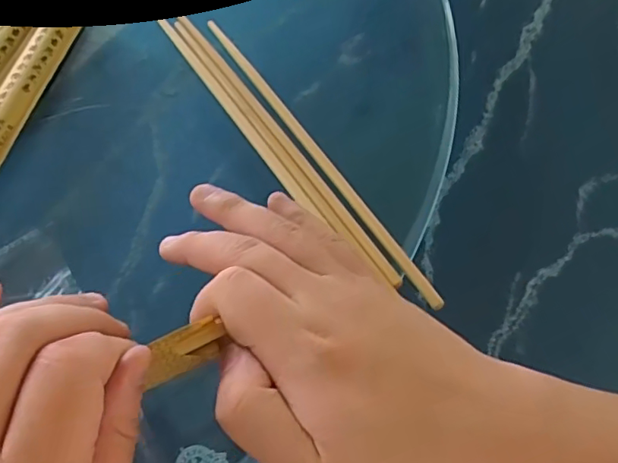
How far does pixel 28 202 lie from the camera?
1.058 feet

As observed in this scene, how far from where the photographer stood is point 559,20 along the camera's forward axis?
50.3cm

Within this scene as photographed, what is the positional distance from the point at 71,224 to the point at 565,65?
1.368 ft

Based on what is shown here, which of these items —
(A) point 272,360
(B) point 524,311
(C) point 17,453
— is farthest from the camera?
(B) point 524,311

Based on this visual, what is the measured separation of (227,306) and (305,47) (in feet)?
1.01

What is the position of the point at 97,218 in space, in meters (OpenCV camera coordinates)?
(-0.130, -0.008, 0.339)

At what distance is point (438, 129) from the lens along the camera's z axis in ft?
1.24

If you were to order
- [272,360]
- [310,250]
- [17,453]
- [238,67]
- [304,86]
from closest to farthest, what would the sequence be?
1. [17,453]
2. [272,360]
3. [310,250]
4. [238,67]
5. [304,86]

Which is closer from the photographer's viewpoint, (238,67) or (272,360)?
(272,360)

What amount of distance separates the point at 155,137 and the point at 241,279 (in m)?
0.20

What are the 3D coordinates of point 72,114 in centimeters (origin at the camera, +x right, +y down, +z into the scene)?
(-15.4, -7.7, 35.9)

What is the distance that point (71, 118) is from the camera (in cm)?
35.8

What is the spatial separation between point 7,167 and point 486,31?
0.40 metres

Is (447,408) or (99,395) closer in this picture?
(99,395)

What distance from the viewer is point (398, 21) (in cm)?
45.3

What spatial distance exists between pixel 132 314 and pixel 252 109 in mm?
148

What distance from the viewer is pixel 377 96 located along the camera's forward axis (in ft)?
1.36

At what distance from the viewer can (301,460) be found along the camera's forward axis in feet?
0.61

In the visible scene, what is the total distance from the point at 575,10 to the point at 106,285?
18.82 inches

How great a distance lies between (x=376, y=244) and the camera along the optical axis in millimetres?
314

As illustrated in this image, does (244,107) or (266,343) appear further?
(244,107)

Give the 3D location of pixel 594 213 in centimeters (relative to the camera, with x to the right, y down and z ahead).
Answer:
(20.3, -1.3, 39.1)

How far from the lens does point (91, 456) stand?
0.17 m
